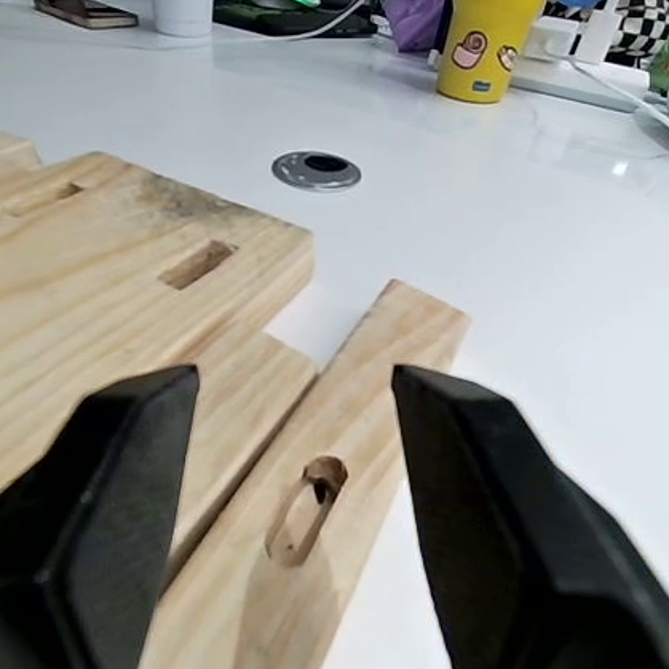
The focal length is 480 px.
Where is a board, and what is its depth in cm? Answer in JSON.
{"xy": [246, 620], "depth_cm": 10.0}
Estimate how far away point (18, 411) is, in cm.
12.9
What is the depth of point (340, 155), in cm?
34.2
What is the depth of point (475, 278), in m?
0.236
